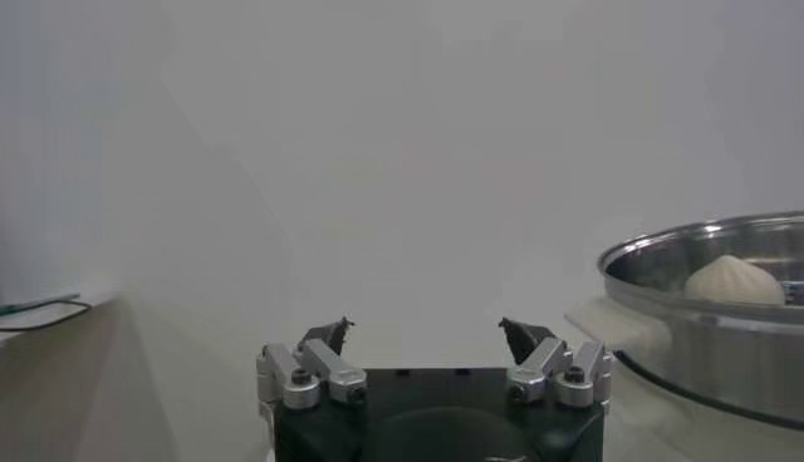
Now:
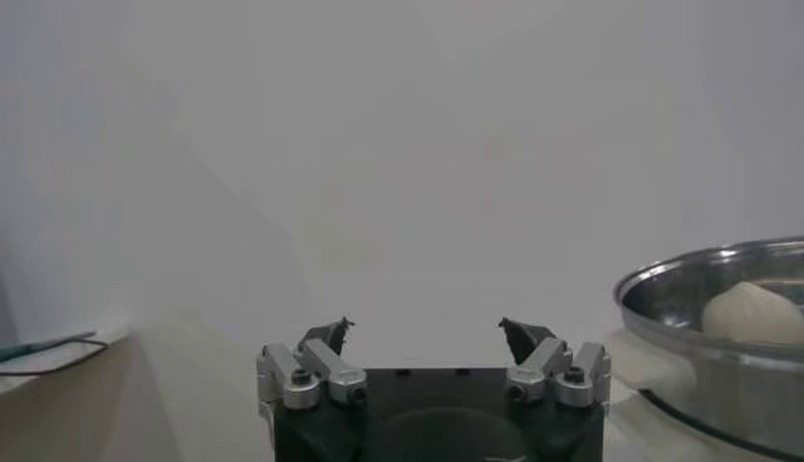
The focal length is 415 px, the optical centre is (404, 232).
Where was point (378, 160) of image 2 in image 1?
[370, 128]
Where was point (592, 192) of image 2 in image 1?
[584, 169]
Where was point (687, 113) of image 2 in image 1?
[683, 91]
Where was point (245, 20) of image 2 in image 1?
out of view
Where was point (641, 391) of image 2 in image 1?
[620, 357]
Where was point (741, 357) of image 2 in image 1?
[719, 318]
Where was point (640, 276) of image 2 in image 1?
[625, 248]
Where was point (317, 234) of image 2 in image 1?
[306, 201]
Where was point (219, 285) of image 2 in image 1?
[206, 250]
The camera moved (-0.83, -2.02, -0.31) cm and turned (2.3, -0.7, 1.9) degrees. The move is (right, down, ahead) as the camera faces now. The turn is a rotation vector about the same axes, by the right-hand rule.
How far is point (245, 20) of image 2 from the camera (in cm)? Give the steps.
In image 1: out of view, so can't triangulate
Depth: about 60.4 cm
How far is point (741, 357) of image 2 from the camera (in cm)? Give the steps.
In image 1: (719, 318)
Lens distortion: small
Corrected for the turn = (719, 318) rotated by (-2.3, 0.7, -1.9) degrees = (733, 326)
Shift in y = 326 - 357 = -31 px
Pixels from centre = 326 - 232 = 94 px
Depth = (focal length * move down - pixels from centre * move ahead) / shift = (415 * (-2.02) - 94 * (-0.31)) / (-31) = (-838.3 - (-29.14)) / (-31) = -809.16 / (-31) = 26.1 cm
